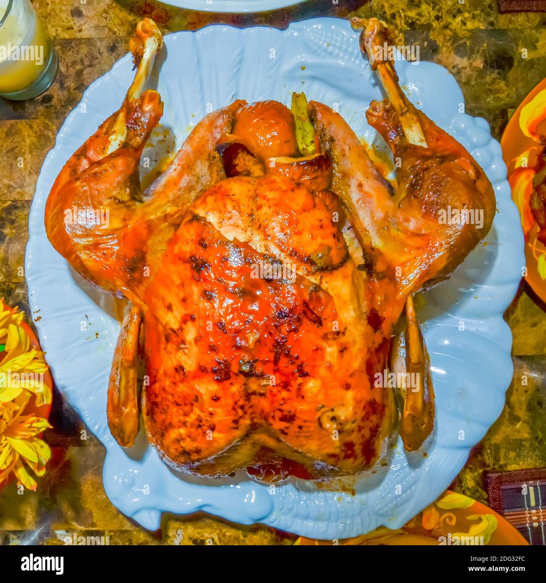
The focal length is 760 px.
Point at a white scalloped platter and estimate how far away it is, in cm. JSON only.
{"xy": [442, 316], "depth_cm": 68.7}
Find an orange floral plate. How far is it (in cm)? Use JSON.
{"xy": [441, 526], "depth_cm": 71.2}
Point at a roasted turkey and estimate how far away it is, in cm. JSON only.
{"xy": [269, 274], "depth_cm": 55.6}
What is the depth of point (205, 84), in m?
0.696
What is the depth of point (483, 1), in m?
0.739
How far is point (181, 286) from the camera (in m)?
0.568
